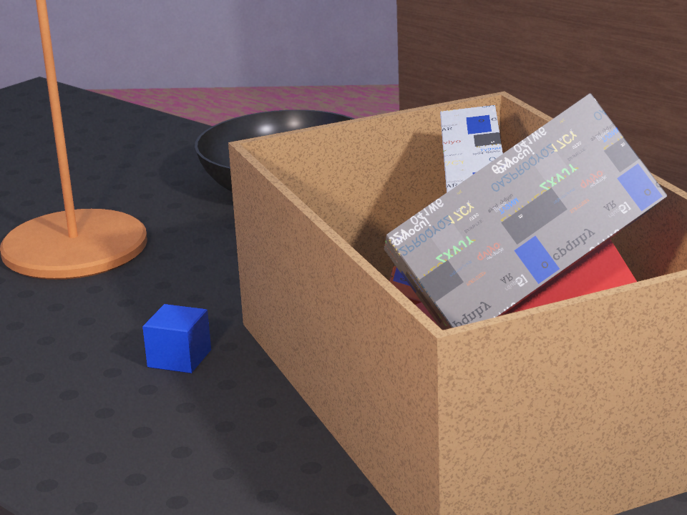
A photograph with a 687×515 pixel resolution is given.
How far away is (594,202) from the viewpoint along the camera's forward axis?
930 millimetres

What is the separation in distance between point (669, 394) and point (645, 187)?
141 millimetres

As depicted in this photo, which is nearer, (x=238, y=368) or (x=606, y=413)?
(x=606, y=413)

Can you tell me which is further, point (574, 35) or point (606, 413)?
point (574, 35)

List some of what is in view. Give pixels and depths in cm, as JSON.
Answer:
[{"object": "block", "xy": [177, 338], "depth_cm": 112.0}]

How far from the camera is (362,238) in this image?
121.3cm

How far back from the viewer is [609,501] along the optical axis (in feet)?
3.041

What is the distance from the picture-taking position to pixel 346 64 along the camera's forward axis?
12.557ft

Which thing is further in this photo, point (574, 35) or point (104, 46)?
point (104, 46)

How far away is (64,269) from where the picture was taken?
129.7 cm

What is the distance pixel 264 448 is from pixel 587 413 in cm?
26.0

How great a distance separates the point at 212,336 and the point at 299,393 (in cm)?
12.8

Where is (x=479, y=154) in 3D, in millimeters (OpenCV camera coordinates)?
(107, -80, 1077)

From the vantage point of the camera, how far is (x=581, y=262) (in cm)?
99.3

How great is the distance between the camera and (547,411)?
874mm

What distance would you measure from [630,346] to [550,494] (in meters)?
0.112

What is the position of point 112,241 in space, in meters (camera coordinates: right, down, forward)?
(-0.226, -0.016, 1.345)

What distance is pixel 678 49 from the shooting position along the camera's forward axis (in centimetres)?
184.8
